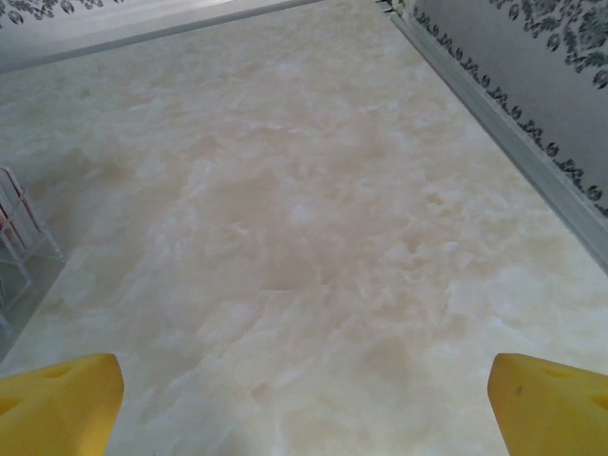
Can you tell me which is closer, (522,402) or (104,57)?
(522,402)

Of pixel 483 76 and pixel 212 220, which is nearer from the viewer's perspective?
pixel 212 220

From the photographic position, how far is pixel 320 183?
0.319 meters

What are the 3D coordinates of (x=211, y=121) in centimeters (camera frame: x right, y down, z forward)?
(-9.3, -11.1, 37.4)

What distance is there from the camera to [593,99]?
311 millimetres

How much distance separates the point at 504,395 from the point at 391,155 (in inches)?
10.56

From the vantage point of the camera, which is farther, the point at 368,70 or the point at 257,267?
the point at 368,70

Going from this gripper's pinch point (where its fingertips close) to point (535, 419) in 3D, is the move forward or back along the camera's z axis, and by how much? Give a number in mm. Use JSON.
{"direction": "back", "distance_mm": 17}

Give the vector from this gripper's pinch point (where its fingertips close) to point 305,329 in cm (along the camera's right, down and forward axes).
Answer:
(0.0, 3.0, 15.8)

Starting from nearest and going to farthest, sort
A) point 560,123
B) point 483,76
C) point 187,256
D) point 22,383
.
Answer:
point 22,383, point 187,256, point 560,123, point 483,76

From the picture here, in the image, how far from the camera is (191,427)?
222 millimetres

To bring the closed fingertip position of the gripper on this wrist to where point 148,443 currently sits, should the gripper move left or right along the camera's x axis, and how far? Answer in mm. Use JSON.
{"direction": "left", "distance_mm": 93}

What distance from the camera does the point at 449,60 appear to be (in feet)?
1.546

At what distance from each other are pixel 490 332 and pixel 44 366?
29.8 centimetres

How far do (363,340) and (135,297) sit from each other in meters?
0.166

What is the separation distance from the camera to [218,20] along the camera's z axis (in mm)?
498

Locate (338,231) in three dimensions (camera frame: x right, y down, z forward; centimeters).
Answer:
(2.7, -0.1, 29.2)

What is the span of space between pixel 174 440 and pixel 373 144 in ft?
0.902

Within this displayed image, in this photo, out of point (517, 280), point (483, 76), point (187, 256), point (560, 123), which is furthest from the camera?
point (483, 76)

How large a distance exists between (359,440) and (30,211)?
27.2cm

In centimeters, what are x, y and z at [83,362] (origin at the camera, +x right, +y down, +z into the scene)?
(-4.9, 2.9, 8.2)

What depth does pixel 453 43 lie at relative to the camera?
46.9cm

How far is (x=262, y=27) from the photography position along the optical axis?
1.535 ft

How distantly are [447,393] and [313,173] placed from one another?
0.647 feet

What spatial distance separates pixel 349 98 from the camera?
1.245 ft

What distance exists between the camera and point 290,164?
33.4cm

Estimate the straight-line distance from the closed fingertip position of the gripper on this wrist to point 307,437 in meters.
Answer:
0.148
